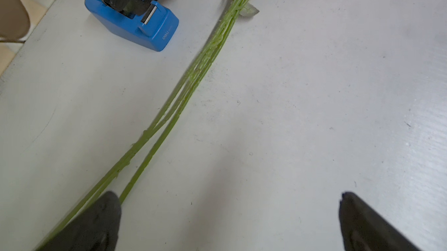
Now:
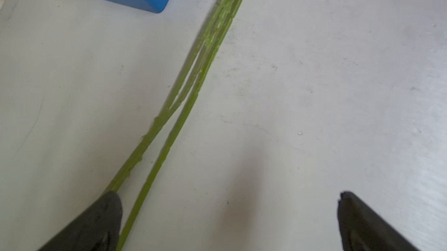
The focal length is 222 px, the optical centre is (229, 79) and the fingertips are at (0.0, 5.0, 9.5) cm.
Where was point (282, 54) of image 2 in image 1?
[245, 93]
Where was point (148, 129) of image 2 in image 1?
[137, 139]
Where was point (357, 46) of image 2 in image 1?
[297, 93]
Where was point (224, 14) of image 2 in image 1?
[206, 59]
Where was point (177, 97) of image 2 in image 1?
[163, 117]
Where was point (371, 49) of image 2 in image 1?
[306, 97]
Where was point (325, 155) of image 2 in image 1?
[267, 171]
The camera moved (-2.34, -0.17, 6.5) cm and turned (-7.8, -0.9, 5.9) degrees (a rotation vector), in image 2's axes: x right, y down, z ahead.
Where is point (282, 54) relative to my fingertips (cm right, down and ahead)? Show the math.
Same point in image 1: (245, 93)
Lens distortion: small
Corrected for the turn = (245, 93) rotated by (7.8, 0.9, -5.9) degrees = (248, 61)
Parallax in x = 248 - 282 = -34 px
Pixels from centre = 248 - 229 = 19 px
Depth = (focal length * move right - pixels from centre * move ahead) / parallax = (222 * (-2.34) - 19 * 6.5) / (-34) = (-519.48 - 123.5) / (-34) = -642.98 / (-34) = 18.9 cm
Right of the camera = (x - centre x) * depth / focal length = (282 - 229) * 18.9 / 222 = 4.5 cm
Down from the camera = (y - centre y) * depth / focal length = (54 - 79) * 18.9 / 222 = -2.1 cm
From the fingertips = (right, down, depth) - fingertips = (4.5, -2.1, 18.9) - (0.0, 5.0, 9.5) = (4.5, -7.1, 9.4) cm
Between the fingers? no
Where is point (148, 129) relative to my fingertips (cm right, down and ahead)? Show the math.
Same point in image 1: (137, 139)
Lens distortion: small, but non-square pixels can throw off triangulation
Depth ~ 20.8 cm
Right of the camera ~ -7.7 cm
Down from the camera ~ 4.4 cm
From the fingertips = (right, down, depth) - fingertips = (-7.7, 4.4, 20.8) - (0.0, 5.0, 9.5) = (-7.7, -0.6, 11.3) cm
Between the fingers? no
